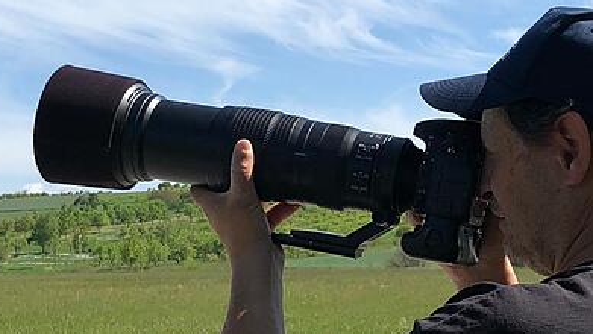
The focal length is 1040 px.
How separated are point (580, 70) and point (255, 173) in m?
0.72

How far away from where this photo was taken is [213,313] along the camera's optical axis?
31.5m

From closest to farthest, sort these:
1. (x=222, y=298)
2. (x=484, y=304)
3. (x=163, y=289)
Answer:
(x=484, y=304) → (x=222, y=298) → (x=163, y=289)

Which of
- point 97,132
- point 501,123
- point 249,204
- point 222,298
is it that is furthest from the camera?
point 222,298

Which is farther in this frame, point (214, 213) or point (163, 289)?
point (163, 289)

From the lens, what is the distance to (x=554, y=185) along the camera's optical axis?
1.47m

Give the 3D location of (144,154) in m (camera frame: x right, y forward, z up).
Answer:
(-0.32, 2.21, 0.03)

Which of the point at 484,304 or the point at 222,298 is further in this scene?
the point at 222,298

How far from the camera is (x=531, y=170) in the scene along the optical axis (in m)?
1.49

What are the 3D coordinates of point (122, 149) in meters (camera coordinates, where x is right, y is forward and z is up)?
(-0.37, 2.23, 0.04)

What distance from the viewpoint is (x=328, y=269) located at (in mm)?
68893

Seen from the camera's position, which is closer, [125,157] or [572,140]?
[572,140]

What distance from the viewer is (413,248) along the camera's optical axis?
5.97 ft

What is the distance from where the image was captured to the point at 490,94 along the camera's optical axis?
1.50 metres

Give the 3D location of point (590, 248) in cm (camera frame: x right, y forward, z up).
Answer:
(41, 146, -11)

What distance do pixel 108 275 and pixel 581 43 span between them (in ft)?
226

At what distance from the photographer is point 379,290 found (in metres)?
42.6

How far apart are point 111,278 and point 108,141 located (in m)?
62.0

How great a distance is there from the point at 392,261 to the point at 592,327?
6076cm

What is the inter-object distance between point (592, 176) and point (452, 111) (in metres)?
0.30

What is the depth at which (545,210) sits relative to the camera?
1492mm

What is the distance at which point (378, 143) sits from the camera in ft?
6.66

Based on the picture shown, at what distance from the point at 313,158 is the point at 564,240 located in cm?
65
